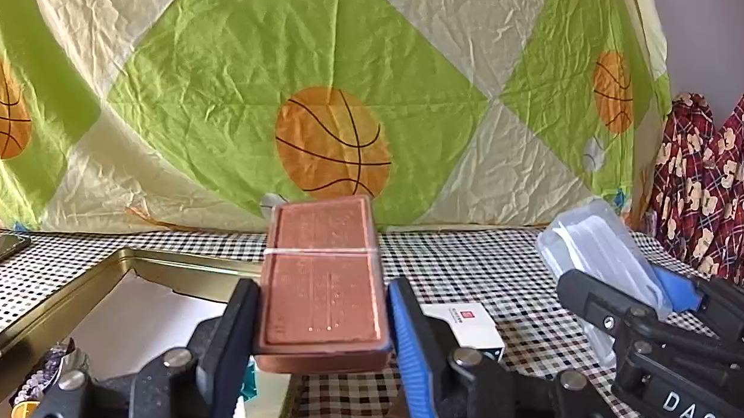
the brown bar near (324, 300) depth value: 0.114 m
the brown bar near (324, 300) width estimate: 0.040 m
